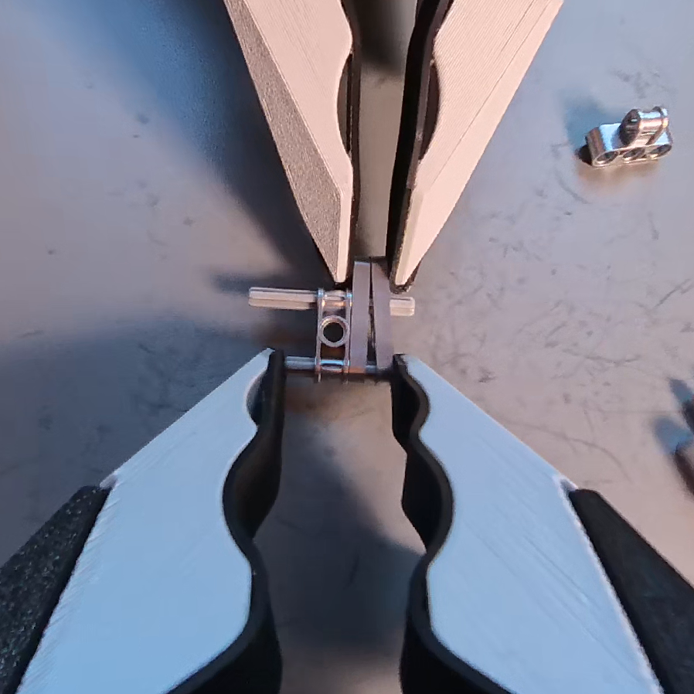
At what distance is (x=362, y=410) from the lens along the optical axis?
6.05 inches

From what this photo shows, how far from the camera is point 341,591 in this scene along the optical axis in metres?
0.138

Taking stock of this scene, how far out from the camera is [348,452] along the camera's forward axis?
15.0 centimetres

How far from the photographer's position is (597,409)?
16.0cm

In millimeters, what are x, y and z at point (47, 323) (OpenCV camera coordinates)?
(-73, -4, 153)

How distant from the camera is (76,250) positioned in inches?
6.31

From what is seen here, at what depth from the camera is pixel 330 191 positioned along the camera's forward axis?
13.6 centimetres

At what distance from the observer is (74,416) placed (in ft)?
0.480

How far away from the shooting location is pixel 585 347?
0.542ft

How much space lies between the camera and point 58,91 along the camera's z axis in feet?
0.573
